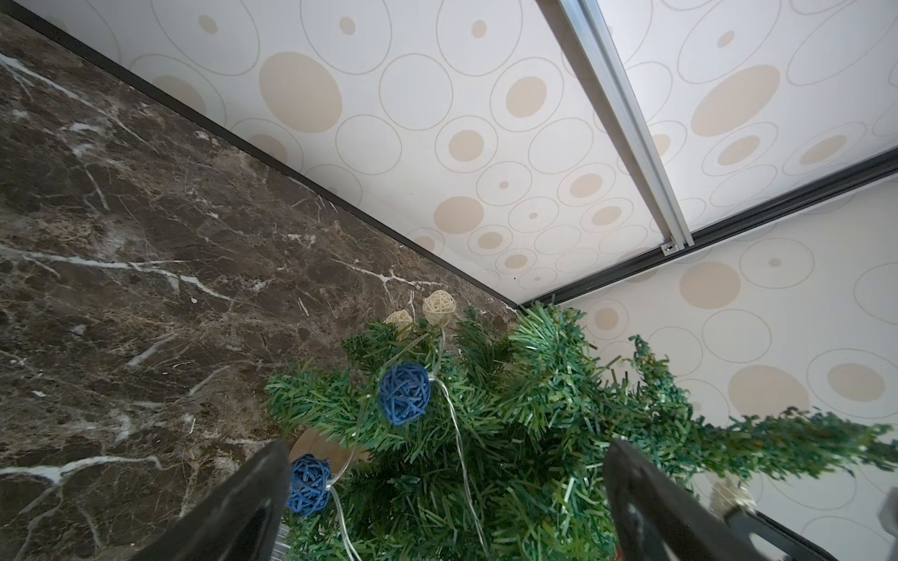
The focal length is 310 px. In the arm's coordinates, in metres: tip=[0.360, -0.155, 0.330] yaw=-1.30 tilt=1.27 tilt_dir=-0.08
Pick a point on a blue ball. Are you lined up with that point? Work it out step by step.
Blue ball: pixel (403, 396)
Spot straight below the gripper: (170, 504)
Error right in the picture ~ 0.025 m
Error up in the picture ~ 0.035 m
Picture right, in the arm's axes = (cos(yaw), sin(yaw)) = (cos(-1.30), sin(-1.30)) = (0.267, -0.964)
Picture up, in the arm's axes = (-sin(yaw), cos(yaw)) = (0.964, 0.267)
Move = error right * picture right + error up * picture up = 0.025 * (0.267, -0.964) + 0.035 * (0.964, 0.267) = (0.040, -0.015) m
New position = tip + move = (0.360, -0.155) + (0.040, -0.015) = (0.400, -0.170) m
Distance to move = sqrt(0.040**2 + (-0.015)**2) = 0.043 m
Lined up (within 0.02 m)? 0.043 >= 0.02, so no
